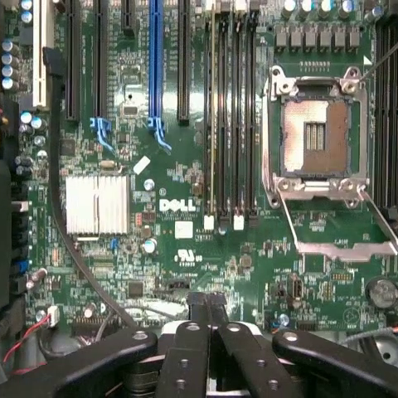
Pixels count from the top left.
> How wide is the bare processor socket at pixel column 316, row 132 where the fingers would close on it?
I'd say 4.8 cm.
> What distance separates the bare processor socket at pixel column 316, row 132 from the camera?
Roughly 23.7 cm.
